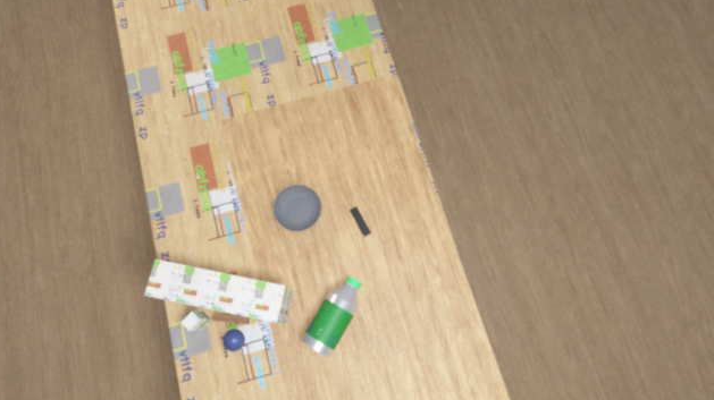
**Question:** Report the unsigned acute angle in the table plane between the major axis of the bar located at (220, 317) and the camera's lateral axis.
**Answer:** 6 degrees.

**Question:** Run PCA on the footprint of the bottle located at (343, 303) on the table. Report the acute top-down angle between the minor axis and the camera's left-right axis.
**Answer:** 28 degrees.

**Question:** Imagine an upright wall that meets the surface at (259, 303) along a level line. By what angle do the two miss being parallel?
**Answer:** 90 degrees.

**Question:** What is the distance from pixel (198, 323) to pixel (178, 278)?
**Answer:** 10.3cm.

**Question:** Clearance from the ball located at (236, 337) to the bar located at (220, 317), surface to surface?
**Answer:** 1.0cm.

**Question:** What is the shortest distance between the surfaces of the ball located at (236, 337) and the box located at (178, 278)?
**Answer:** 2.8cm.

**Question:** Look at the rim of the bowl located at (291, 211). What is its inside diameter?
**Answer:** 9.0cm.

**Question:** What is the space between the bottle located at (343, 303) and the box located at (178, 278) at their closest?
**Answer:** 4.0cm.

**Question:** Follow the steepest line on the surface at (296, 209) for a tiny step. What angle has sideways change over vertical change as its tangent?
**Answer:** 90 degrees.

